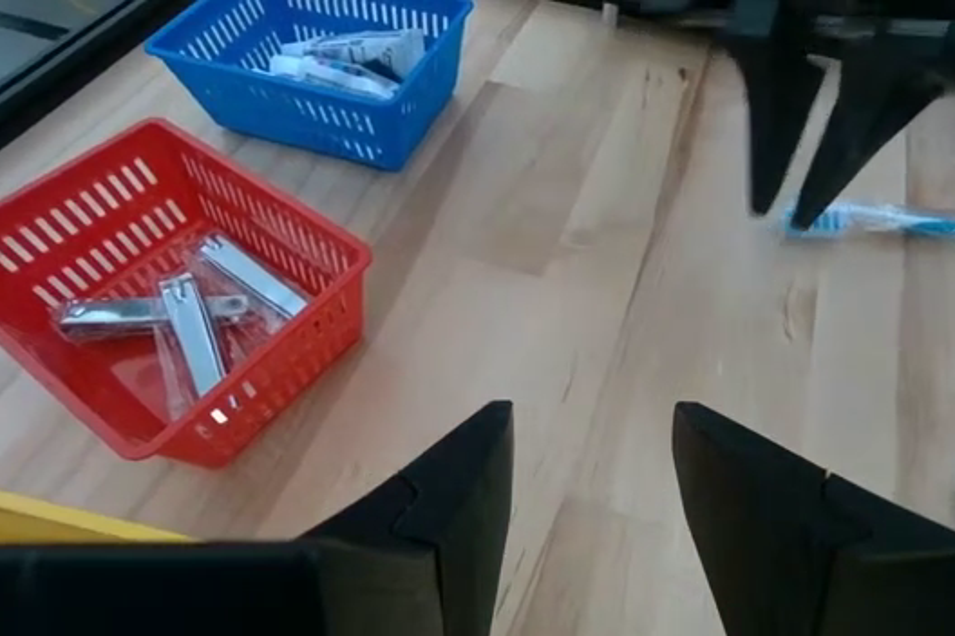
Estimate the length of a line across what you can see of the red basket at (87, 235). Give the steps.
Actual size ≈ 14.9 cm
Opposite edges: (53, 173), (293, 398)
Size in the image = √((293 - 53)² + (398 - 173)²) = 329 px
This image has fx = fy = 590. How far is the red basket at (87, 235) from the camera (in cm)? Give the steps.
Distance from the camera = focal length · actual size / size in the image = 590 · 14.9 / 329 = 26.7 cm
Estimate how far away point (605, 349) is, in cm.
28.5
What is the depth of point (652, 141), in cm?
37.1
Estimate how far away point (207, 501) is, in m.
0.24
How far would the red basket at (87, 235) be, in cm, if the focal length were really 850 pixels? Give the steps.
Distance from the camera = focal length · actual size / size in the image = 850 · 14.9 / 329 = 38.5 cm
